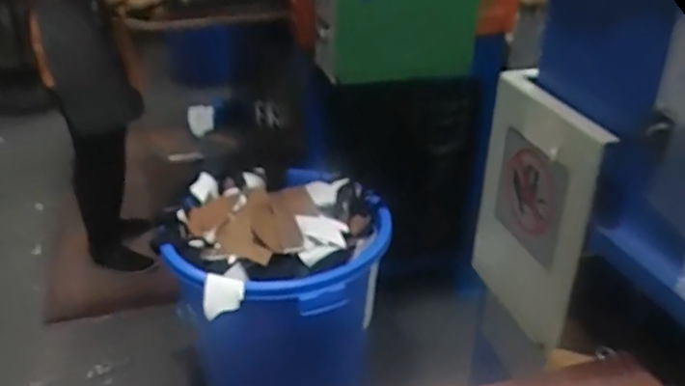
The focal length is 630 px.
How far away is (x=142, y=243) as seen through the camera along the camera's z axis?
8.699ft

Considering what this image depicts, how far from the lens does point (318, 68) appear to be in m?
1.593

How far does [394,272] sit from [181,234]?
2.658 ft

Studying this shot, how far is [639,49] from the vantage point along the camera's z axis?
0.623 metres

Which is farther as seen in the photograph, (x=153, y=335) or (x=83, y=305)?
(x=83, y=305)

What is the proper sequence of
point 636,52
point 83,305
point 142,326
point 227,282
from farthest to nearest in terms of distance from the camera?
point 83,305, point 142,326, point 227,282, point 636,52

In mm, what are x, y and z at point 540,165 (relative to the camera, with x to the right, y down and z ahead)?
(212, -29, 671)

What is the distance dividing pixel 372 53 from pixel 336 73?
121mm

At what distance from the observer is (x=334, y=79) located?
1.593 metres

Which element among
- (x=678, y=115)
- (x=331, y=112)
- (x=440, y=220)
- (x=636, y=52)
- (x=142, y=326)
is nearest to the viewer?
(x=678, y=115)

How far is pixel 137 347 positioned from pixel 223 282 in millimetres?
932

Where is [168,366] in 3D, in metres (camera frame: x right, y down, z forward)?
(-0.585, 0.582, 2.112)

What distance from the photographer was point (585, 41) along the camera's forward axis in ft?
2.124

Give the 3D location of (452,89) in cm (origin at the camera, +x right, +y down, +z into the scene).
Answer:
(28.9, -27.4, 166.1)

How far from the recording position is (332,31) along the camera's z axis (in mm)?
1486

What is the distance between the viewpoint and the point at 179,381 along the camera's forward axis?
6.821ft

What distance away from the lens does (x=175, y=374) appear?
2.095m

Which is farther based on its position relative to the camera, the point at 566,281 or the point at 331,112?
the point at 331,112

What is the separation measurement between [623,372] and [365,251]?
0.916m

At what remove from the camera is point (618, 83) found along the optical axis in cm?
63.9

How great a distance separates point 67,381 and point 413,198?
49.62 inches

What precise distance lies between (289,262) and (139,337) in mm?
925

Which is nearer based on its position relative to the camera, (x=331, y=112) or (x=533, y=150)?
(x=533, y=150)
